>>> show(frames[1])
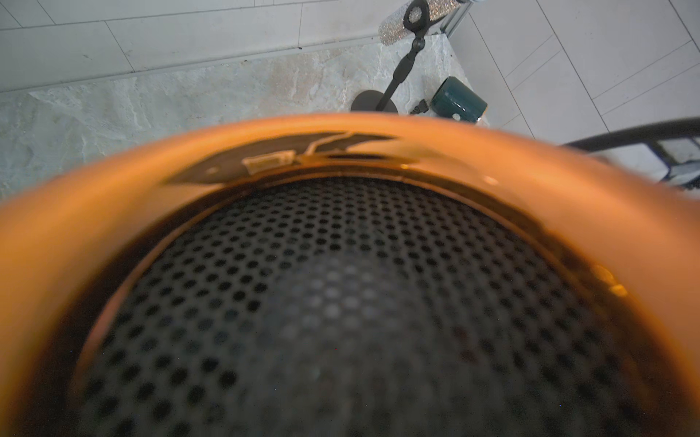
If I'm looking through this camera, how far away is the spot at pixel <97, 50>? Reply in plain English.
The estimated depth of the spot at pixel <97, 50> from the camera is 16.1 inches.
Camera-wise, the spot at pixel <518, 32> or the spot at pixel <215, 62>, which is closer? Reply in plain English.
Between the spot at pixel <215, 62> and the spot at pixel <518, 32>, the nearer to the camera turns out to be the spot at pixel <215, 62>.
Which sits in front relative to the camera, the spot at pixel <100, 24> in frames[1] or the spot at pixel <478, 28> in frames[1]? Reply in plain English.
In the comparison between the spot at pixel <100, 24> in frames[1] and the spot at pixel <478, 28> in frames[1], the closer to the camera is the spot at pixel <100, 24> in frames[1].
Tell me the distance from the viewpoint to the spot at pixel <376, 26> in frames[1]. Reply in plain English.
Looking through the camera, the spot at pixel <376, 26> in frames[1] is about 24.1 inches away.
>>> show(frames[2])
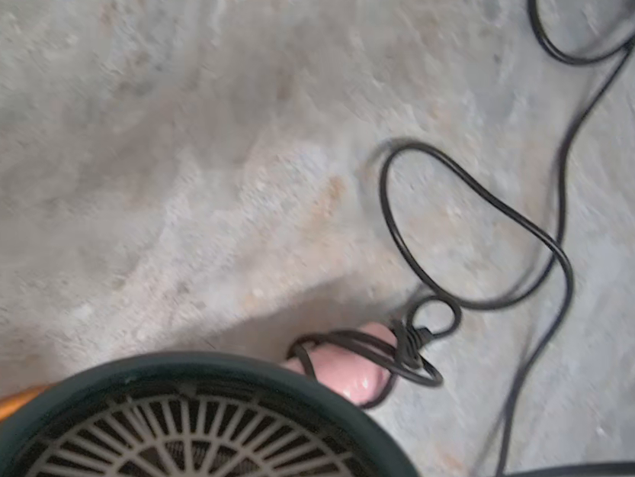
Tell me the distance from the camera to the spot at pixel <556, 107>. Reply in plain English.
Measured from the camera, the spot at pixel <556, 107> is 14.8 inches away.
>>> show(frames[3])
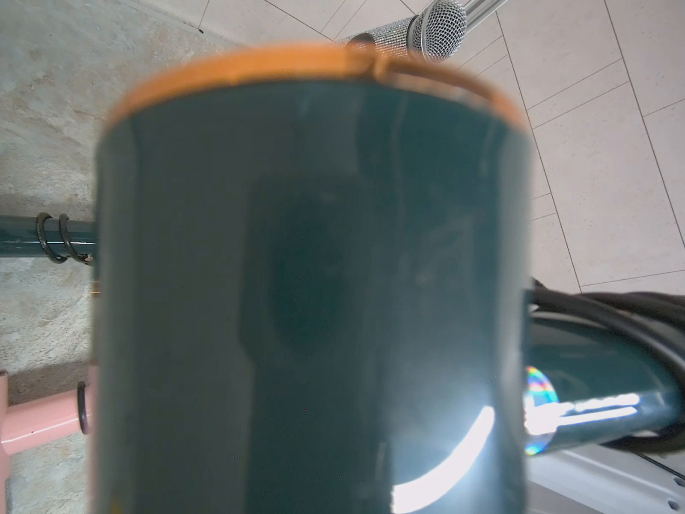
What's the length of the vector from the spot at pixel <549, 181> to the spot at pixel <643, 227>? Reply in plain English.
Taking depth into account, the spot at pixel <549, 181> and the spot at pixel <643, 227> are 6.2 inches apart.
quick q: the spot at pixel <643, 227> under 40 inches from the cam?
Yes.
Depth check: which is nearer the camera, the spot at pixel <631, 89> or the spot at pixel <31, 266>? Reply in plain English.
Of the spot at pixel <631, 89> and the spot at pixel <31, 266>, the one in front from the camera's view is the spot at pixel <31, 266>.
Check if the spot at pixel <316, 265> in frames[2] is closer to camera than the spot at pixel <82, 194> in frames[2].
No.
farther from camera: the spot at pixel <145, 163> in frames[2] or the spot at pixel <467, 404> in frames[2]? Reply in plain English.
Looking at the spot at pixel <145, 163> in frames[2] and the spot at pixel <467, 404> in frames[2], the one further back is the spot at pixel <467, 404> in frames[2].
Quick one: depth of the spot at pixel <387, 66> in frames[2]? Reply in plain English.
The spot at pixel <387, 66> in frames[2] lies at roughly 12.3 inches from the camera.
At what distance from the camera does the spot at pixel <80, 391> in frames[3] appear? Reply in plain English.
The camera is separated from the spot at pixel <80, 391> in frames[3] by 8.6 inches.
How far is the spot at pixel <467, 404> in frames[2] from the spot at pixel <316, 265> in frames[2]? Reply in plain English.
Measured point to point, the spot at pixel <467, 404> in frames[2] and the spot at pixel <316, 265> in frames[2] are 5.6 inches apart.
